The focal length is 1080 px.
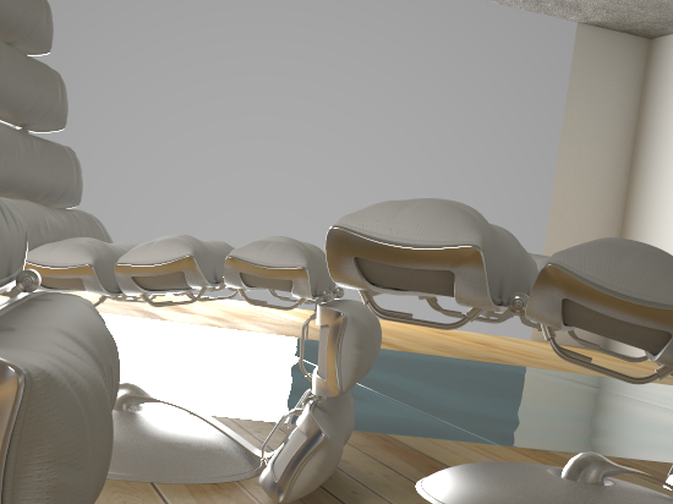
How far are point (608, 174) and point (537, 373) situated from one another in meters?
3.88

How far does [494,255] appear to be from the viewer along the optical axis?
0.90 metres

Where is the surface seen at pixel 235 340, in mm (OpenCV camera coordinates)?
(-403, 353, 4299)

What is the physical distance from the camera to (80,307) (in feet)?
3.06

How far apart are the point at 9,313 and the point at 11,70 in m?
1.16

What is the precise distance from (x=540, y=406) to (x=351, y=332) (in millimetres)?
2166

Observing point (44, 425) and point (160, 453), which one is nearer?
point (44, 425)

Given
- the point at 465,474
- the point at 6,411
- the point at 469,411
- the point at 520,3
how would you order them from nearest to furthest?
1. the point at 6,411
2. the point at 465,474
3. the point at 469,411
4. the point at 520,3

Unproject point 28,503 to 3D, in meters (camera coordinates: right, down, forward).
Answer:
(-0.15, 0.12, 0.51)

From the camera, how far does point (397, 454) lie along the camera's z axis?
2229 mm

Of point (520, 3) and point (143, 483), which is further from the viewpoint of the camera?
point (520, 3)

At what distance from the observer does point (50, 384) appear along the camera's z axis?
1.70 ft

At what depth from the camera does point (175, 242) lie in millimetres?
1610

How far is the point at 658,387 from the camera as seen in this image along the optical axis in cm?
539

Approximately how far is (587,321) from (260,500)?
893mm

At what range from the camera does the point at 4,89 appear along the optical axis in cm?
180

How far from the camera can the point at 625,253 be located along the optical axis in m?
0.83

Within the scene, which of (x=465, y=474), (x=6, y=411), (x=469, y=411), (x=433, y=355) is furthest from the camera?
(x=433, y=355)

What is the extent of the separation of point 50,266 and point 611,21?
7301mm

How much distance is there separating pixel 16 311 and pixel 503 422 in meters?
2.40

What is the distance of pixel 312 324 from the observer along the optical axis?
6.12 meters

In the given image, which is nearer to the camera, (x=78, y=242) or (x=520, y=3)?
(x=78, y=242)

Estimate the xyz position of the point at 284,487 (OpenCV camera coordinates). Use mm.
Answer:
(-75, 339, 1561)
